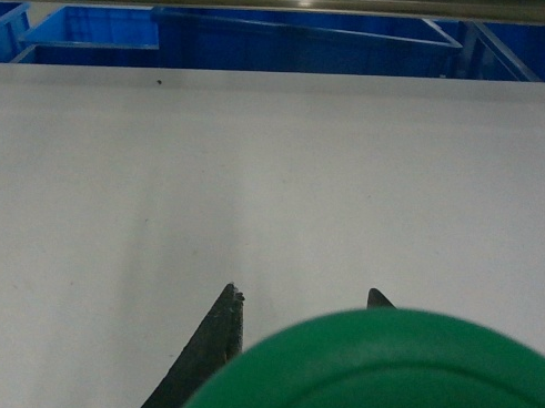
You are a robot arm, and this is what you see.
For the spot at (103, 293) versus the green button at (385, 390), the deeper object is the spot at (103, 293).
From the lens, the spot at (181, 80) is about 42.3 cm away.
Looking through the camera, the spot at (516, 380) is about 5.8 cm away.
Between the spot at (364, 354) and the spot at (123, 181), the object deeper in the scene is the spot at (123, 181).
From the lens, the spot at (308, 264) is about 29.1 cm away.
The green button at (385, 390) and the spot at (283, 144) sit about 32.1 cm from each other.
Seen from the camera, the spot at (283, 144) lies at a depth of 36.9 cm.
The Euclidean distance from the spot at (364, 354) to the spot at (516, 380) measures 1.9 cm.
